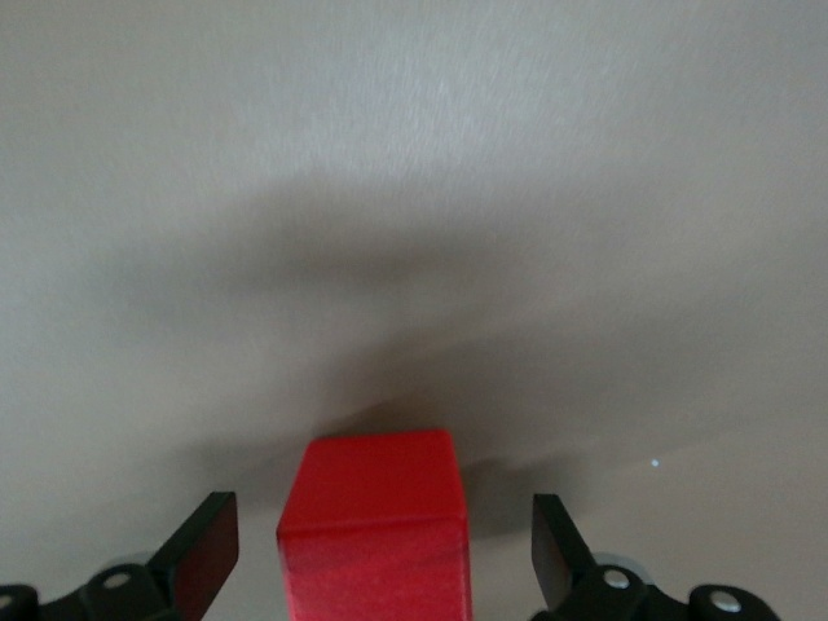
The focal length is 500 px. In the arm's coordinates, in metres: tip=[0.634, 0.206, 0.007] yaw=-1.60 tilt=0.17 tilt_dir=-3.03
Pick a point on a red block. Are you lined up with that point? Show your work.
Red block: at (373, 524)
Where the gripper would land: (386, 505)
Gap right in the image ≈ -0.002 m
Gap up in the image ≈ 0.020 m (as if seen from straight overhead; perspective puts the point's pixel below the landing spot)
Image right, in the arm's axes = (cos(yaw), sin(yaw)) = (cos(-1.60), sin(-1.60)) = (-0.029, -1.000)
Image up, in the arm's axes = (-sin(yaw), cos(yaw)) = (1.000, -0.029)
Move = gap right * image right + gap up * image up = -0.002 * (-0.029, -1.000) + 0.020 * (1.000, -0.029) = (0.020, 0.001) m
Target = tip + move = (0.634, 0.206) + (0.020, 0.001) = (0.654, 0.207) m
Length of the move = sqrt(0.020^2 + 0.001^2) = 0.02002 m
Lined up (within 0.02 m)? 0.02002 >= 0.02, so no
